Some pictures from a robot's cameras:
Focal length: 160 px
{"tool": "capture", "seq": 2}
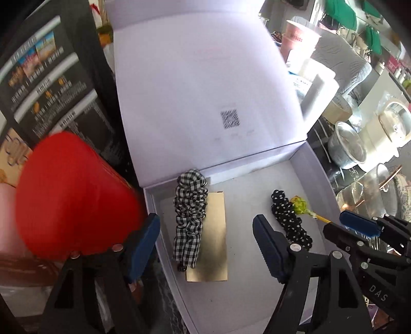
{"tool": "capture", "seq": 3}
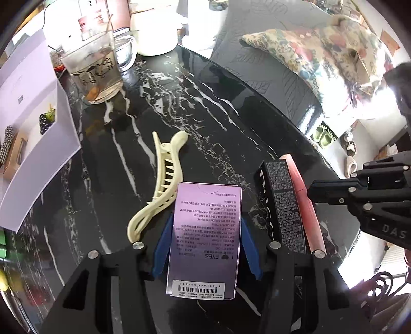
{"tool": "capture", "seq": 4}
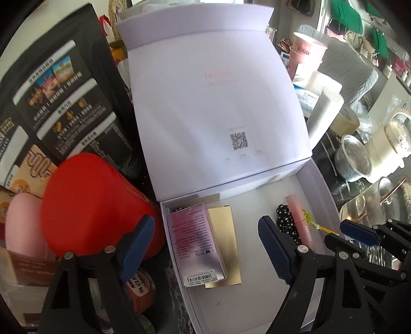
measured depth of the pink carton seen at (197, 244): 6.2 in
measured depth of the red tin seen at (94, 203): 3.6 in
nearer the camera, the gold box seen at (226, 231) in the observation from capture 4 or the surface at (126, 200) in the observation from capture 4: The surface at (126, 200) in the observation from capture 4
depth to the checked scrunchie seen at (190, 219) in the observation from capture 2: 5.5 in
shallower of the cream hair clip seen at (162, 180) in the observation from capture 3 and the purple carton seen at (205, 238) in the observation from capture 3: The purple carton
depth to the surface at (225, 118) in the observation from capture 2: 6.3 in
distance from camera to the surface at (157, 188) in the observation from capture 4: 7.0 in
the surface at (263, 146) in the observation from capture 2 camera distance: 6.8 in
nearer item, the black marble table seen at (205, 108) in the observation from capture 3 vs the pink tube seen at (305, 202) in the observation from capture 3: The pink tube
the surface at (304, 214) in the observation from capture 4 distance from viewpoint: 7.1 in
